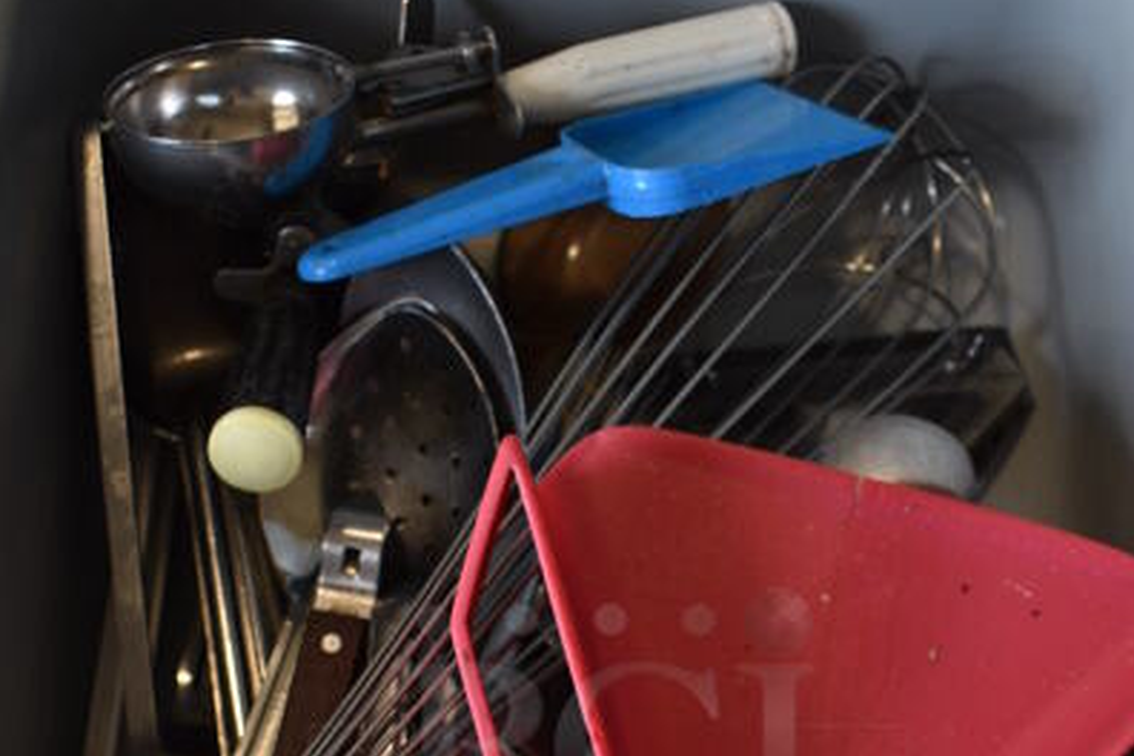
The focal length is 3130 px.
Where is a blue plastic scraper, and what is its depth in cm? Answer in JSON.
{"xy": [617, 170], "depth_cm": 82.1}
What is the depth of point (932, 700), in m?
0.77
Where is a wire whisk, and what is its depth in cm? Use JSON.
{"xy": [642, 359], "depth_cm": 85.8}
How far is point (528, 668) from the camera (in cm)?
79.7
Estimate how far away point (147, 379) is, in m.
0.85
